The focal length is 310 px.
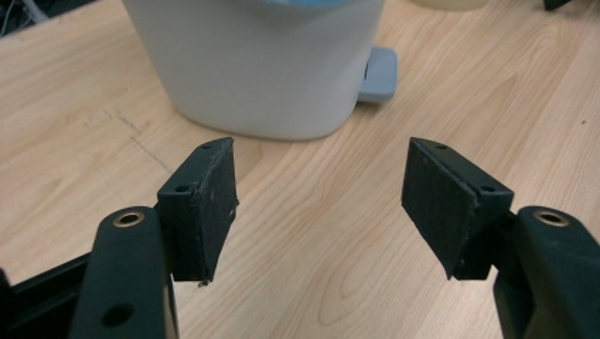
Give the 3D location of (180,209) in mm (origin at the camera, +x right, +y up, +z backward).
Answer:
(-30, -10, -76)

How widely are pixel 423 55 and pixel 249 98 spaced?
0.221 metres

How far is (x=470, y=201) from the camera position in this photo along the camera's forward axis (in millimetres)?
75

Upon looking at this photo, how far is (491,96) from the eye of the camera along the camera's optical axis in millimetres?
307

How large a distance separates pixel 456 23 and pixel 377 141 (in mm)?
236

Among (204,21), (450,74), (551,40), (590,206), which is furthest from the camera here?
(551,40)

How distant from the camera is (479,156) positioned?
10.37 inches

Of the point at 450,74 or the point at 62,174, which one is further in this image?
the point at 450,74

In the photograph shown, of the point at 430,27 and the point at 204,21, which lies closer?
the point at 204,21

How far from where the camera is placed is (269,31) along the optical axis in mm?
185

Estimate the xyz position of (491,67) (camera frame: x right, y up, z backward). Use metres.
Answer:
(0.210, 0.113, -0.335)

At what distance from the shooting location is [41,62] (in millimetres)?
334

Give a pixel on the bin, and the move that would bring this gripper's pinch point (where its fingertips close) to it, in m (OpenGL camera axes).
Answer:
(262, 64), offset (-0.035, 0.073, -0.096)

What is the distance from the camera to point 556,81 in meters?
0.322

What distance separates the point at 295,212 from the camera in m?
0.232

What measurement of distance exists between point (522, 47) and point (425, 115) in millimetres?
182

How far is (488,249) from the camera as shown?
7.8 cm

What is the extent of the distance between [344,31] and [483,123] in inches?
6.97
